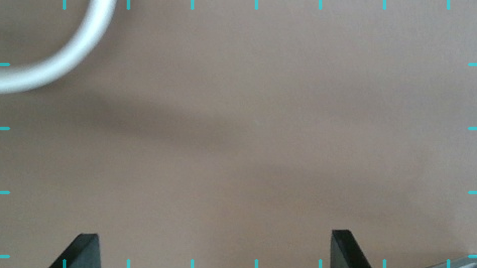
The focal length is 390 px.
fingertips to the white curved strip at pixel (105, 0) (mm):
170
